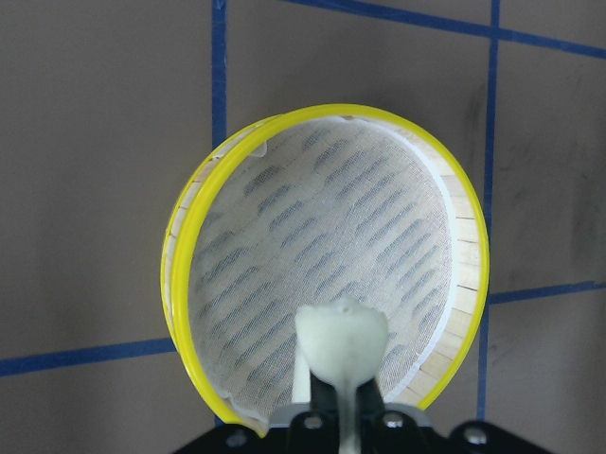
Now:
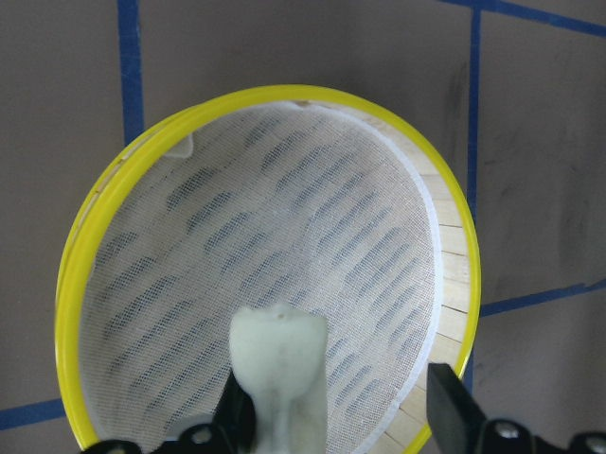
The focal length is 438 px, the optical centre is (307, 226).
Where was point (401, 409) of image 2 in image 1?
[420, 369]
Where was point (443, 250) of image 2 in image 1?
[459, 239]
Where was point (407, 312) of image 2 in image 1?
[428, 290]
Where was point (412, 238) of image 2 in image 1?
[433, 228]
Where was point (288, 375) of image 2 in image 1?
moved
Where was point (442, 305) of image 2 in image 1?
[458, 285]
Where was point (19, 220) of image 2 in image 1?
[136, 201]
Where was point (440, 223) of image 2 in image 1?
[457, 216]
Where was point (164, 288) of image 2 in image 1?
[237, 256]
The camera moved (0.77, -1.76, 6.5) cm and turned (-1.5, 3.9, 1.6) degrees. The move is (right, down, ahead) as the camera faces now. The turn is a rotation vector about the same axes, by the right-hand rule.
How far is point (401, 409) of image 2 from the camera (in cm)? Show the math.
In image 1: (420, 369)
Lens distortion: small
Corrected for the turn = (420, 369) rotated by (1.5, -3.9, -1.6) degrees = (392, 352)
Parallax in y = 352 - 409 = -57 px
Pixels from centre = 352 - 226 = 126 px
Depth = (focal length × move down - pixels from centre × move ahead) / parallax = (438 × (-1.76) - 126 × 6.5) / (-57) = (-770.88 - 819) / (-57) = -1589.88 / (-57) = 27.9 cm
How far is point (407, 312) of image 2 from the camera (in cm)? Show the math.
In image 1: (428, 290)
Lens distortion: small
Corrected for the turn = (428, 290) rotated by (1.5, -3.9, -1.6) degrees = (398, 274)
Parallax in y = 274 - 312 = -38 px
Pixels from centre = 274 - 226 = 48 px
Depth = (focal length × move down - pixels from centre × move ahead) / parallax = (438 × (-1.76) - 48 × 6.5) / (-38) = (-770.88 - 312) / (-38) = -1082.88 / (-38) = 28.5 cm
